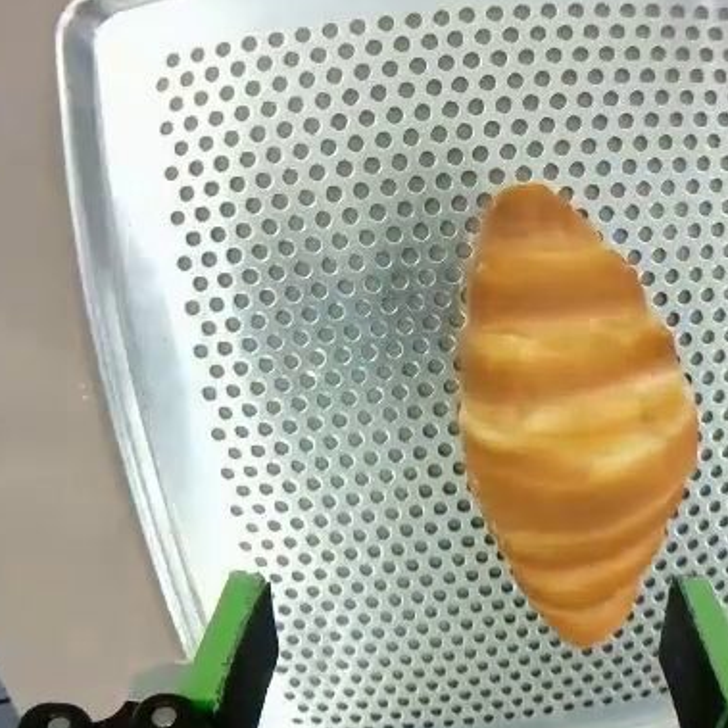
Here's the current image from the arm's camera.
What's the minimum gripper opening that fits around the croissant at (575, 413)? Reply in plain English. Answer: Close to 2.5 inches.
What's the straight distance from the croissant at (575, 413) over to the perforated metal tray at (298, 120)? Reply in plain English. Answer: Straight line: 4.5 inches.
